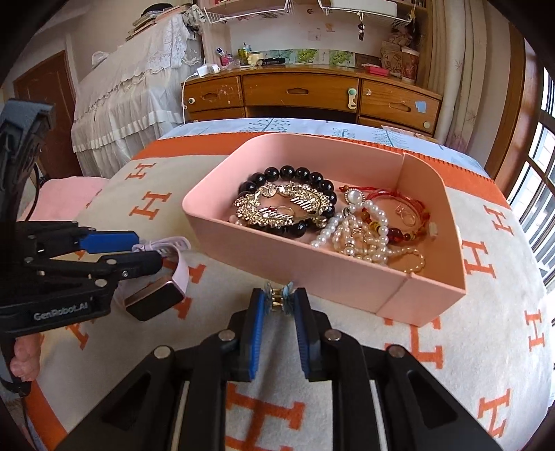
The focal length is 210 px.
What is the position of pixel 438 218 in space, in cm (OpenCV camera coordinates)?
(11.8, -1.5, 12.3)

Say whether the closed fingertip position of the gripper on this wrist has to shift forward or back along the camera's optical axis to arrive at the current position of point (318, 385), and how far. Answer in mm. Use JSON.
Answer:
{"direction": "back", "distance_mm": 35}

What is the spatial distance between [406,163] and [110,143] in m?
1.661

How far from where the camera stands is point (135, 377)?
0.159 feet

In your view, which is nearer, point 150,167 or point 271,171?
point 271,171

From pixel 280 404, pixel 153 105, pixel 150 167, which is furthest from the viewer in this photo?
pixel 153 105

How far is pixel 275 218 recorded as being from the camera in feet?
0.481

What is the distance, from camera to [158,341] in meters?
0.114

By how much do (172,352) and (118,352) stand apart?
0.095 meters

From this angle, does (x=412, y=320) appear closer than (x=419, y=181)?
Yes

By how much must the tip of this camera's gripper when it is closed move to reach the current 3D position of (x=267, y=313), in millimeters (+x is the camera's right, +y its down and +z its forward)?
(-7, 9, -5)

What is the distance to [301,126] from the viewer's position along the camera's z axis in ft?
1.054

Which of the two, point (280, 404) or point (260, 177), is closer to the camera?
point (280, 404)

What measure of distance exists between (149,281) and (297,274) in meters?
0.117

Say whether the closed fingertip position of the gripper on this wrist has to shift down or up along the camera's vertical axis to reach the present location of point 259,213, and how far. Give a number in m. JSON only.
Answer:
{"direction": "up", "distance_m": 0.055}

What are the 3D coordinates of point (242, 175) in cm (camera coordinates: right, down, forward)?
(-3.3, -6.0, 19.0)

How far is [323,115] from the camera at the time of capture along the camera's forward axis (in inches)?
30.86

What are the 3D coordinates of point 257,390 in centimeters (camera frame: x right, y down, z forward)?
(-1.1, 8.3, 9.5)

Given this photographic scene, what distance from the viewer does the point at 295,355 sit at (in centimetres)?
10.7

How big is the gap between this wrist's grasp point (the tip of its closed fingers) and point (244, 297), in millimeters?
24

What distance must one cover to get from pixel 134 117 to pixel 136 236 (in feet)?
3.979

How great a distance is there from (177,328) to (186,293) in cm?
2.7

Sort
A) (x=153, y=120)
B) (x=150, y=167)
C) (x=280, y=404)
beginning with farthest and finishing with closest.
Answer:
(x=153, y=120) > (x=150, y=167) > (x=280, y=404)

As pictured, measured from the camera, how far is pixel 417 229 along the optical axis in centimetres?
15.1

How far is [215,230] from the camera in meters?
0.121

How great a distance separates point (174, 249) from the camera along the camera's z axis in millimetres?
147

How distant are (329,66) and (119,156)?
4.710 feet
